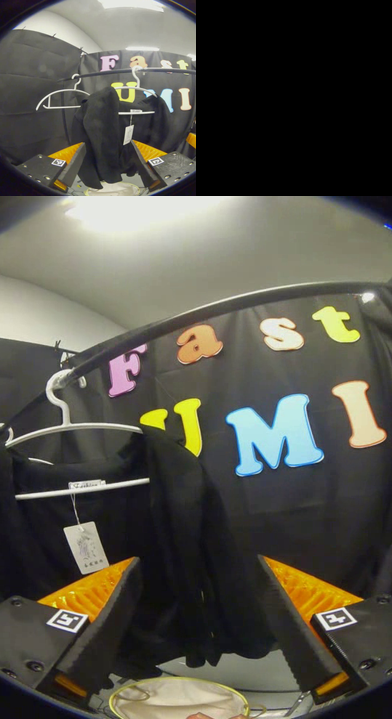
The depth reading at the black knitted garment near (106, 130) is 24.1 centimeters.
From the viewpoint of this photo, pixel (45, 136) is 79.3 centimeters away.
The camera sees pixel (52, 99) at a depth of 94.0 centimeters.
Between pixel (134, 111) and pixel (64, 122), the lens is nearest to pixel (134, 111).
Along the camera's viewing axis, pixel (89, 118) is 21.8 centimeters out.
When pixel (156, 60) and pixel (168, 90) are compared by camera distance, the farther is pixel (156, 60).
